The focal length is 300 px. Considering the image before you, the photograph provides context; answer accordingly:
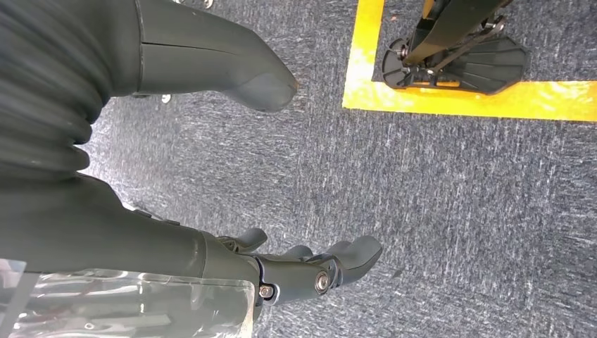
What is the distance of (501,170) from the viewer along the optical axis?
0.528m

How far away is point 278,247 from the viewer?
2.627 feet

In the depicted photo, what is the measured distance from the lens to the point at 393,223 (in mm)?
631

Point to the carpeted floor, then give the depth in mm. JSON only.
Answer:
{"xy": [458, 211], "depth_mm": 564}

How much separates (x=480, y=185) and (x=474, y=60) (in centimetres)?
22.3

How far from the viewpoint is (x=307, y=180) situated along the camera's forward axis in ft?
2.470

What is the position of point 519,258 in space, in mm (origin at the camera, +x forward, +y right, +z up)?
(511, 378, -145)

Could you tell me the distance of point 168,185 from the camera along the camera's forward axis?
1.085 meters

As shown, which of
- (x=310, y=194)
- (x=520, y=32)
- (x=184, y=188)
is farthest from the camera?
(x=184, y=188)

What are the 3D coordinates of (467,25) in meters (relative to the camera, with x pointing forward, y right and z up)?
(0.344, 0.195, 0.169)

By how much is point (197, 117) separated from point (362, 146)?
588 mm

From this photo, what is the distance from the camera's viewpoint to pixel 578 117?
47.6cm

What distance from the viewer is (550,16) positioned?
503 mm

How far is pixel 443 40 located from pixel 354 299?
53.8cm

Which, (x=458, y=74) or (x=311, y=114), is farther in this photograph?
(x=311, y=114)

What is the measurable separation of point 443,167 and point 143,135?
1.086 metres

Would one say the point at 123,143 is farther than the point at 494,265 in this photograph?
Yes

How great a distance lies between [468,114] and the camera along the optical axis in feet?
1.837
